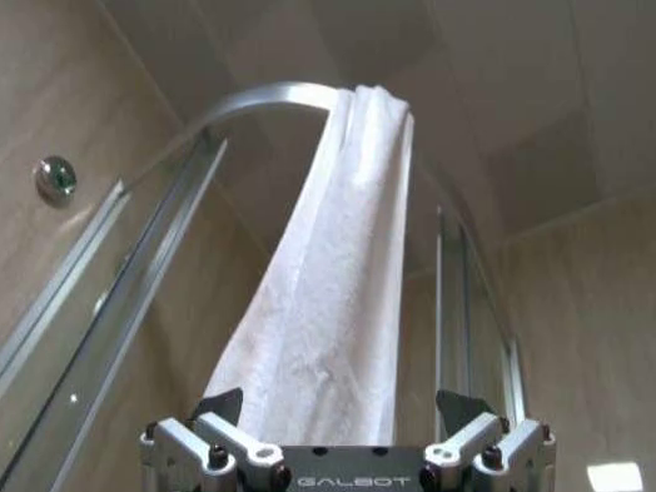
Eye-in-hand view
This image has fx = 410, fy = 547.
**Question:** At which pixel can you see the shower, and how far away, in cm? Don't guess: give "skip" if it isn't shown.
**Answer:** [329, 284], 48.6 cm

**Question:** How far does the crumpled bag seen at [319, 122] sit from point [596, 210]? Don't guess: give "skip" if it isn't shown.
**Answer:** skip

